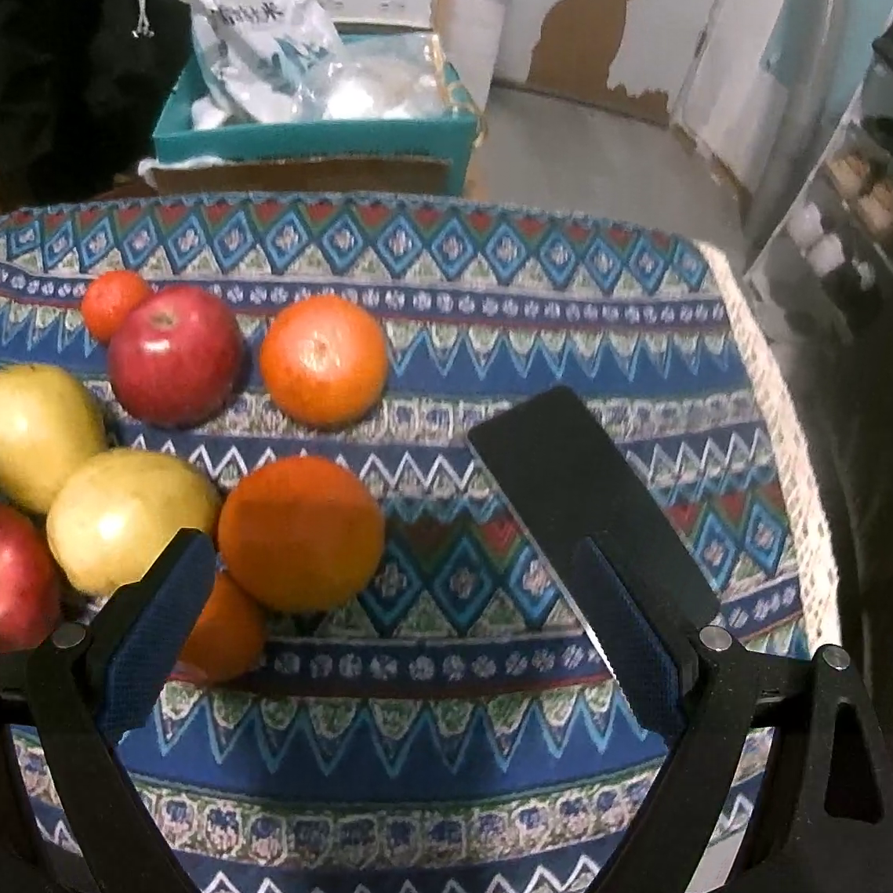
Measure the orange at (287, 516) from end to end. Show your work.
True size ≈ 6.3 cm
Edges: (255, 470), (347, 600)
Size in the image = √((347 − 255)² + (600 − 470)²) = 159 px
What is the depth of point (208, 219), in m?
0.30
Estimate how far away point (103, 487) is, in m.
0.16
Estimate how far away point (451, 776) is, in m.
0.16
